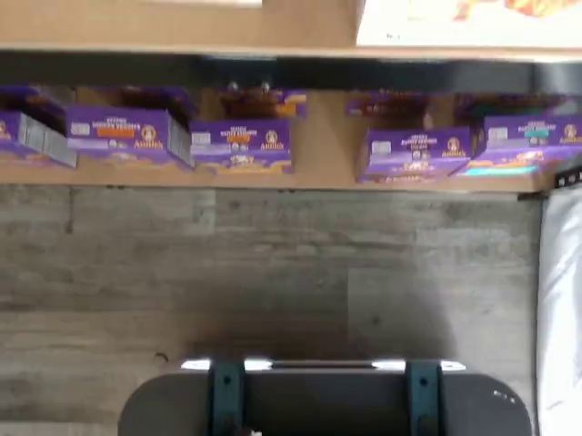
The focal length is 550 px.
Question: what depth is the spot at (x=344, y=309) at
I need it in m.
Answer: 1.005 m

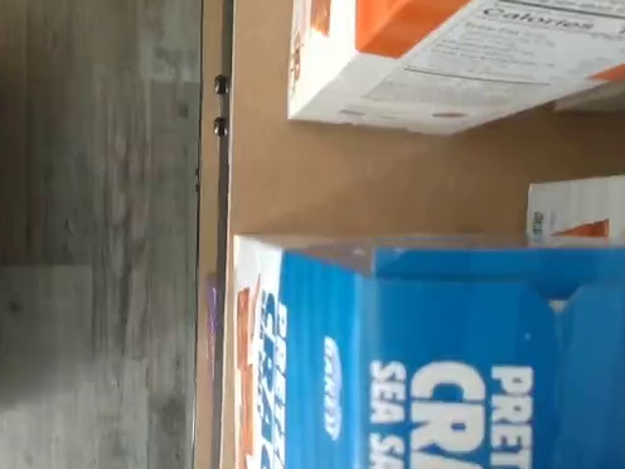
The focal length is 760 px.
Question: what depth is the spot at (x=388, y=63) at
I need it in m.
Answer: 0.199 m

